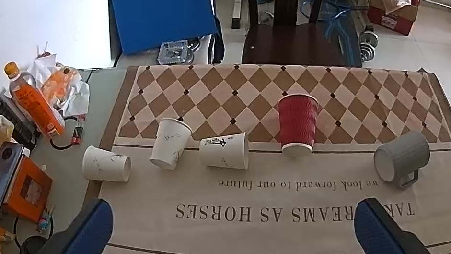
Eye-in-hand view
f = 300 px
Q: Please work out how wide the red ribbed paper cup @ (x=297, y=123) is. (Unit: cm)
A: My estimate is 7.5 centimeters.
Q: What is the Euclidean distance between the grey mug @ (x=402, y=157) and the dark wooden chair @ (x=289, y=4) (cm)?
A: 102.2 centimeters
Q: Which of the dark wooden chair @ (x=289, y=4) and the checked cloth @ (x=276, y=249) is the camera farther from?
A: The dark wooden chair, by depth.
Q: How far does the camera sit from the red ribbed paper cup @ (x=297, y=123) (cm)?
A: 57.5 centimeters.
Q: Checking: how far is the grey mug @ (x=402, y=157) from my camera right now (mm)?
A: Somewhere near 500 millimeters.
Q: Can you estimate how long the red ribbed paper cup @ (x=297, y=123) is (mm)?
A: Roughly 125 millimeters at its longest.
